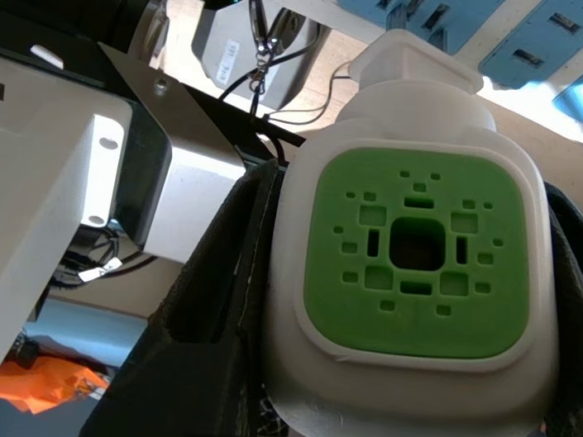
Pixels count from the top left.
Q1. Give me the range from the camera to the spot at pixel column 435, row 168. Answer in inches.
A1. 3.6

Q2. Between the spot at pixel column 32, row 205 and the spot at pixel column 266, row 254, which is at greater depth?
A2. spot at pixel column 32, row 205

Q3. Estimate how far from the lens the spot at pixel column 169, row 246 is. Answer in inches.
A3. 17.3

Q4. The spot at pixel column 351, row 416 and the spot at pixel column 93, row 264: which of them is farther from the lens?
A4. spot at pixel column 93, row 264

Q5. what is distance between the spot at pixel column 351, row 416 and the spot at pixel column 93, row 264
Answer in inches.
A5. 17.8

